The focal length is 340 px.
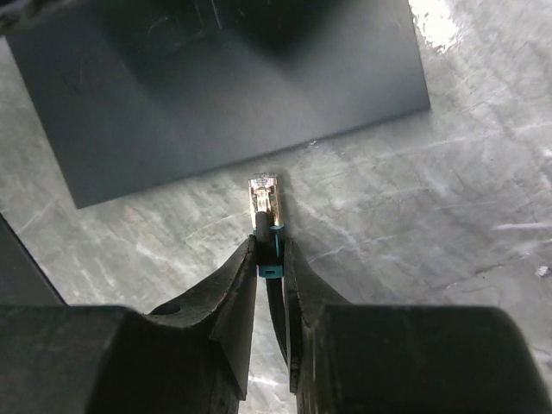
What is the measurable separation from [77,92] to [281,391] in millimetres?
179

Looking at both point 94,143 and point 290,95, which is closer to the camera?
point 290,95

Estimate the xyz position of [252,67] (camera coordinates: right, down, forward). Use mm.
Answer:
(-11, -50, 122)

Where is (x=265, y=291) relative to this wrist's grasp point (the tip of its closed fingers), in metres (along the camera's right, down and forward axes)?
(-0.003, 0.024, 0.019)

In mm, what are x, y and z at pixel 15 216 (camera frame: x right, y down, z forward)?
(-179, 7, 224)

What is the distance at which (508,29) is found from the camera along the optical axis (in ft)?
0.34

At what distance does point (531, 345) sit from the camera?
0.13m

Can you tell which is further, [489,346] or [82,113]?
[82,113]

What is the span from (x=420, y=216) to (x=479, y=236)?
0.072 ft

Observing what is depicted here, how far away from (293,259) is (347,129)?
5.0cm

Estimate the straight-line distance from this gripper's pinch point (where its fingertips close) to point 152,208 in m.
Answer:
0.07

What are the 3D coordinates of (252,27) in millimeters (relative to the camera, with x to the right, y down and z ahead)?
(-11, -62, 118)

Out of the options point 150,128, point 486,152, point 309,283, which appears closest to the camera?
point 309,283

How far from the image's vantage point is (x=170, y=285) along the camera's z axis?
19.1 cm

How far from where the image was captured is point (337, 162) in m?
0.14

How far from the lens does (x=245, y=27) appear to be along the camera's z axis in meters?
0.12

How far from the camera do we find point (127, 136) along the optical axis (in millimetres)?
146

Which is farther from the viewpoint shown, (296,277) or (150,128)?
(150,128)

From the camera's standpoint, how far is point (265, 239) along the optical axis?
0.468ft

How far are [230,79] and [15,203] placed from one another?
0.616 feet

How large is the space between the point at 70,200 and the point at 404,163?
0.19 m

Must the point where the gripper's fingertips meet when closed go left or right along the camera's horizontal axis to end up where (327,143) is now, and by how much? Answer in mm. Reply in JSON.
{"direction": "right", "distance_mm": 23}

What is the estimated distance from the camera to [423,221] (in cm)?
13.0

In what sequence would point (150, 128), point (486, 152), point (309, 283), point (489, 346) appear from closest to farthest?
point (489, 346)
point (309, 283)
point (486, 152)
point (150, 128)

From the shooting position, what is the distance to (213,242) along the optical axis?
0.558 ft

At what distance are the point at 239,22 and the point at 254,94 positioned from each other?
25 millimetres

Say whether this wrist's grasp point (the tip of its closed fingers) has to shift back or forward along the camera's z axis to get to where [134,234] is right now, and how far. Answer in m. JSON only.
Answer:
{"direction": "forward", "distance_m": 0.039}
